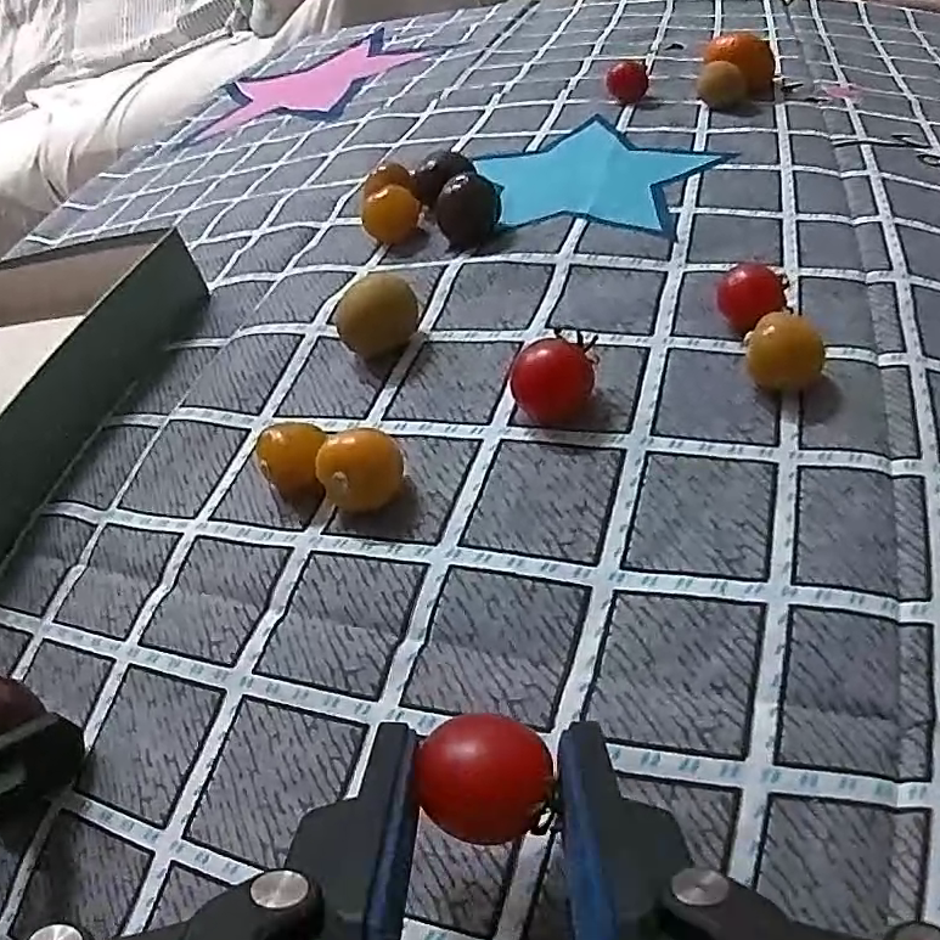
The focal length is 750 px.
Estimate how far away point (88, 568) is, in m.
0.206
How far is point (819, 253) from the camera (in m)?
0.225
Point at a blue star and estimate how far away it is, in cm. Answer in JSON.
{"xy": [594, 176], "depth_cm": 28.4}
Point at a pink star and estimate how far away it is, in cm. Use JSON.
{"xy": [322, 89], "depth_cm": 46.5}
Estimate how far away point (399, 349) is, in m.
0.235
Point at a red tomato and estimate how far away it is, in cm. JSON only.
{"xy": [552, 375], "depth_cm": 18.9}
